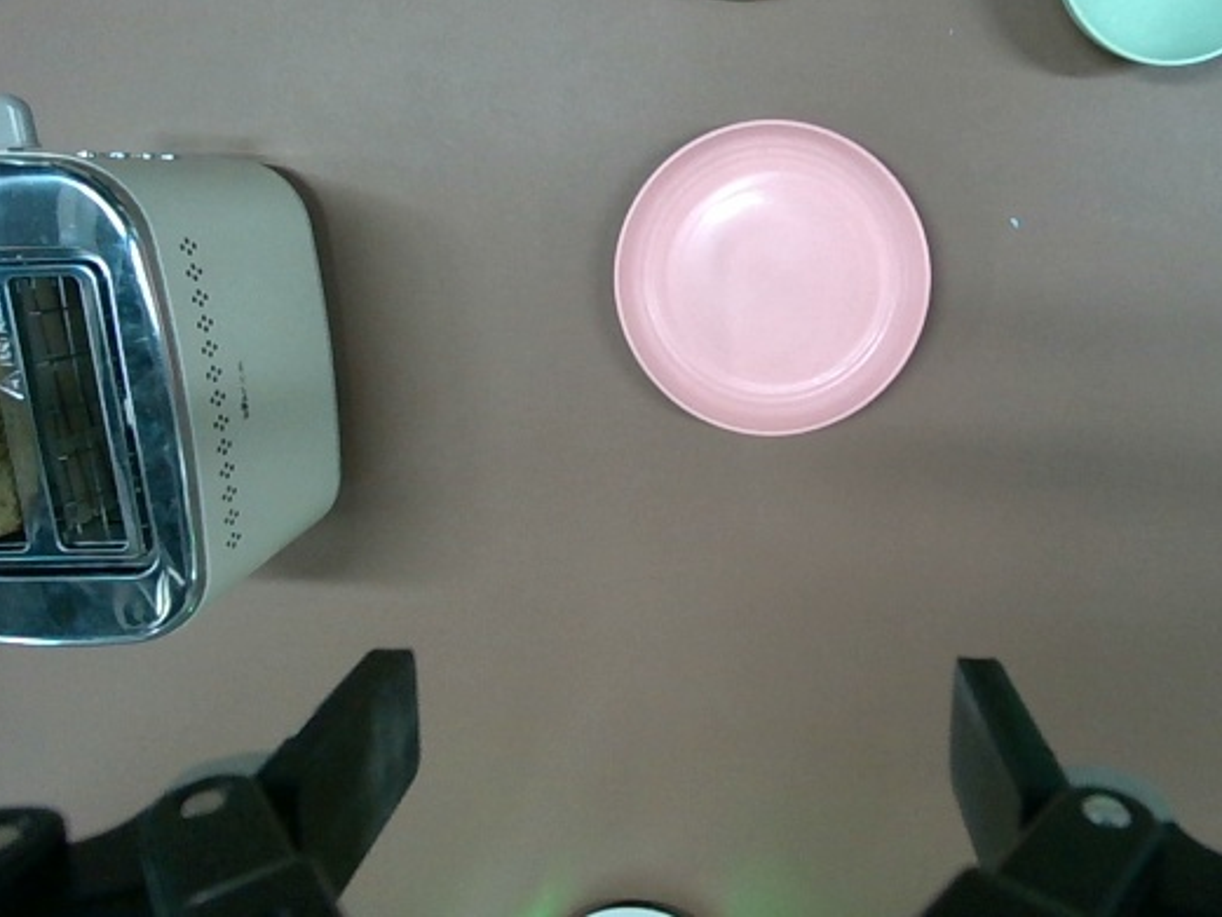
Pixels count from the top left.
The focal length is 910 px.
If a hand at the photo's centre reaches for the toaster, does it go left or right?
Left

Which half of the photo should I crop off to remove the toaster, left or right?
Left

